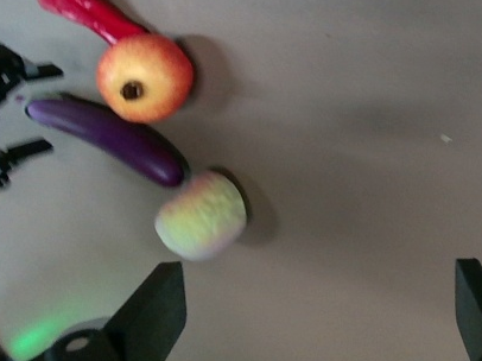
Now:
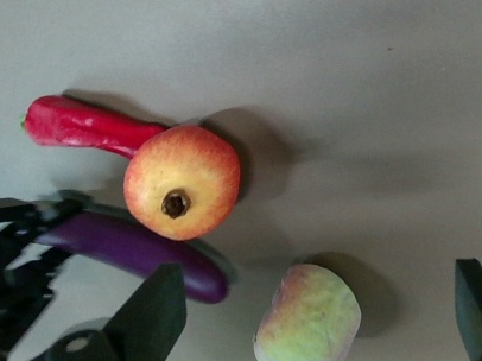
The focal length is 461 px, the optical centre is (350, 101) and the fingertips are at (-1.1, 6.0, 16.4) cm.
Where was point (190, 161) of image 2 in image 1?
[153, 63]
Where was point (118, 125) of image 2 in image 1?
[109, 15]
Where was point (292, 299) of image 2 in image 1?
[195, 193]
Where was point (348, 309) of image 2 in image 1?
[235, 216]
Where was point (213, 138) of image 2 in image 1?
[178, 53]
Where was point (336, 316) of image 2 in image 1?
[224, 217]
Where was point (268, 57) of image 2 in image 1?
[240, 7]
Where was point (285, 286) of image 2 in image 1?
[194, 182]
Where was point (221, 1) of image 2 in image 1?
out of view
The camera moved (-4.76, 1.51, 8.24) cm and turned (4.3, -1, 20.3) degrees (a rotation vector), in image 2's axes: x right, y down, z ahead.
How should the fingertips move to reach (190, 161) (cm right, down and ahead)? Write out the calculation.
Same point in image 1: (153, 63)
Lens distortion: small
Without the rotation = (153, 63) rotated by (-4.3, 1, -20.3) degrees = (167, 166)
Shift in x = 167 - 190 = -23 px
Pixels from centre = 167 - 350 = -183 px
Depth = (focal length · move right - pixels from centre · move ahead) / shift = (461 · (-4.76) - (-183) · 8.24) / (-23) = (-2194.36 - (-1507.92)) / (-23) = -686.44 / (-23) = 29.8 cm
Right of the camera = (x - centre x) · depth / focal length = (190 - 350) · 29.8 / 461 = -10.3 cm
Down from the camera = (y - centre y) · depth / focal length = (161 - 101) · 29.8 / 461 = 3.9 cm
Offset = (right, down, depth) - fingertips = (-10.3, 3.9, 29.8) - (-1.1, 6.0, 16.4) = (-9.2, -2.1, 13.4) cm
Between the fingers? no
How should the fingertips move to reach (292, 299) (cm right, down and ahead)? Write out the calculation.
Same point in image 1: (195, 193)
Lens distortion: small
Without the rotation = (195, 193) rotated by (-4.3, 1, -20.3) degrees = (249, 276)
Shift in x = 249 - 292 = -43 px
Pixels from centre = 249 - 350 = -101 px
Depth = (focal length · move right - pixels from centre · move ahead) / shift = (461 · (-4.76) - (-101) · 8.24) / (-43) = (-2194.36 - (-832.24)) / (-43) = -1362.12 / (-43) = 31.7 cm
Right of the camera = (x - centre x) · depth / focal length = (292 - 350) · 31.7 / 461 = -4.0 cm
Down from the camera = (y - centre y) · depth / focal length = (299 - 101) · 31.7 / 461 = 13.6 cm
Offset = (right, down, depth) - fingertips = (-4.0, 13.6, 31.7) - (-1.1, 6.0, 16.4) = (-2.9, 7.6, 15.3) cm
Between the fingers? no
